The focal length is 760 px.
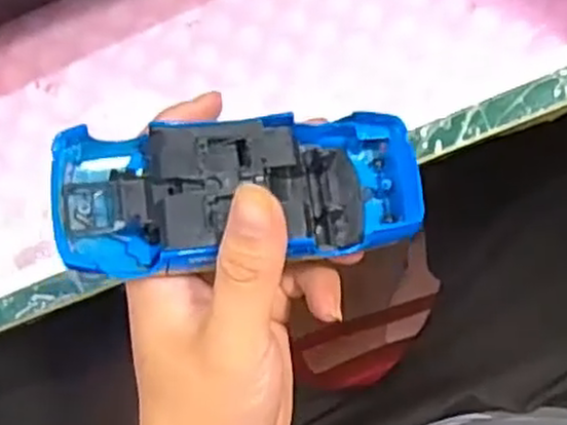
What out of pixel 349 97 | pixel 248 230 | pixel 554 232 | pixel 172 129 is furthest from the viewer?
pixel 554 232

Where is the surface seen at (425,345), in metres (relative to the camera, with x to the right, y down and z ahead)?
(0.090, 0.084, 0.479)

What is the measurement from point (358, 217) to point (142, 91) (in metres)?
0.134

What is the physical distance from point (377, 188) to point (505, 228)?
198 millimetres

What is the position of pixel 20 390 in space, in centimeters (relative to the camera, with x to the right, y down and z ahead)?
(-17.4, 11.8, 49.3)

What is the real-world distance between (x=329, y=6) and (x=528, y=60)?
0.310 feet

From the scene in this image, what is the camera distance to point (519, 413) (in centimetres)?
40.6

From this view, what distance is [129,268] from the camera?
27.1cm

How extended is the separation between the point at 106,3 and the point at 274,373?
204 millimetres

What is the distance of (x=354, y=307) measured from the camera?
0.998 m

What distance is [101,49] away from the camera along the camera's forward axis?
368 millimetres

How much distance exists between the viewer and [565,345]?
455mm

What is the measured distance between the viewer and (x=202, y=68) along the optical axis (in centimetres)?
36.4

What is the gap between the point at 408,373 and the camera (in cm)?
47.8

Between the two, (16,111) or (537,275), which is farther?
(537,275)

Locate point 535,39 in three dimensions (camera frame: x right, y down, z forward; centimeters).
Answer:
(11.4, -7.8, 35.0)

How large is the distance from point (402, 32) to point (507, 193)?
0.157 metres

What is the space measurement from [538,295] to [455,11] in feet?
0.637

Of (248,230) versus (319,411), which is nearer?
(248,230)

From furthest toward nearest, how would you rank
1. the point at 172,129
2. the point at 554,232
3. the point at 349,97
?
1. the point at 554,232
2. the point at 349,97
3. the point at 172,129

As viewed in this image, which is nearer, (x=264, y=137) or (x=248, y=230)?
(x=248, y=230)

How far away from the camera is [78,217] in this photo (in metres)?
0.275

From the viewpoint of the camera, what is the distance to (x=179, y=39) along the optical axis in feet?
1.199
